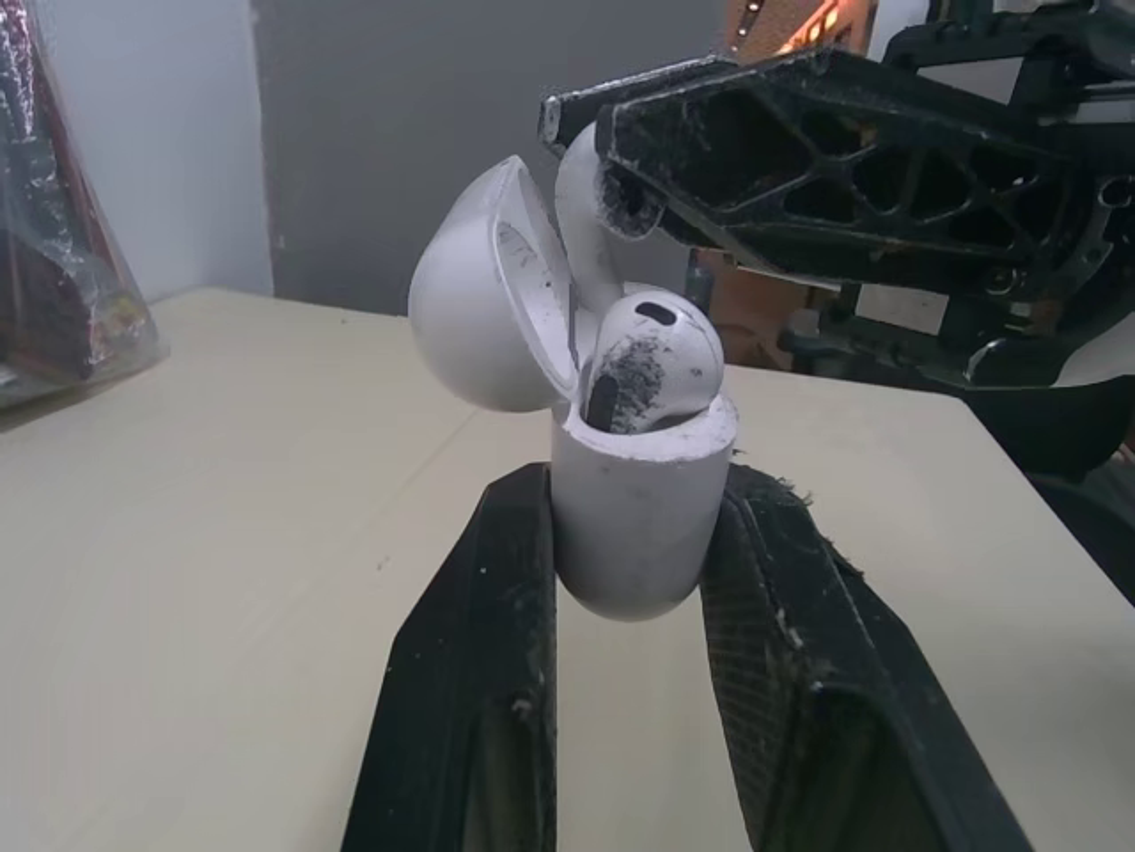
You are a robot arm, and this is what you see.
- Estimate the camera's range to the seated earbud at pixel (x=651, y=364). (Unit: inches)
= 2.7
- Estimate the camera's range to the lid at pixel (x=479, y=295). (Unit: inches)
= 2.7
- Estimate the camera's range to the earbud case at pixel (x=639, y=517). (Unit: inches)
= 2.9
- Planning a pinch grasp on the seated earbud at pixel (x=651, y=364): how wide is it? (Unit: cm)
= 1.3
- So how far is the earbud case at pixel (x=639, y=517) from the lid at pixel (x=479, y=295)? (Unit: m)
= 0.028
